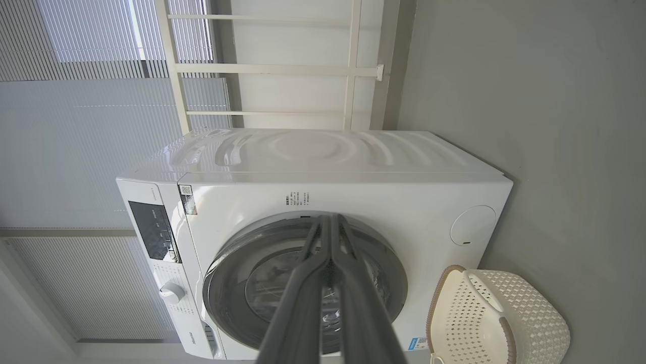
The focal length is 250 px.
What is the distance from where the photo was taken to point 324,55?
106.5 centimetres

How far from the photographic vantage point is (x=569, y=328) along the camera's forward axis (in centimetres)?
35.3

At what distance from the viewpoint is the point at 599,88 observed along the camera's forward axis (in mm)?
308

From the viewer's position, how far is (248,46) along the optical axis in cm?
102.7

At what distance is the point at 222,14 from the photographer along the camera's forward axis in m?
0.961

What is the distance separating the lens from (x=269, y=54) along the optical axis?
1047 millimetres

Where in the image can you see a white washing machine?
(323, 201)
